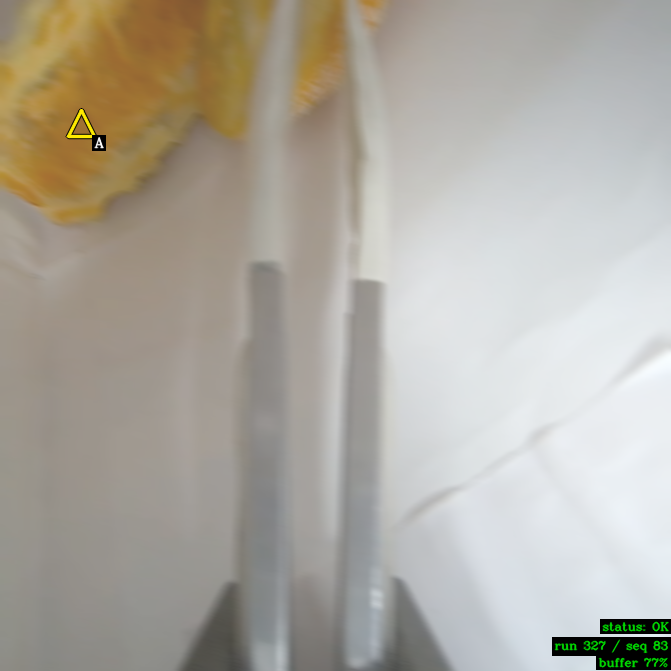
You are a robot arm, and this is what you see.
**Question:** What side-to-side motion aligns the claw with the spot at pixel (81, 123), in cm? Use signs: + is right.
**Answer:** -8.1

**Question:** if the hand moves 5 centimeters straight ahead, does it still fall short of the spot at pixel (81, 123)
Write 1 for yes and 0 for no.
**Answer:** 1

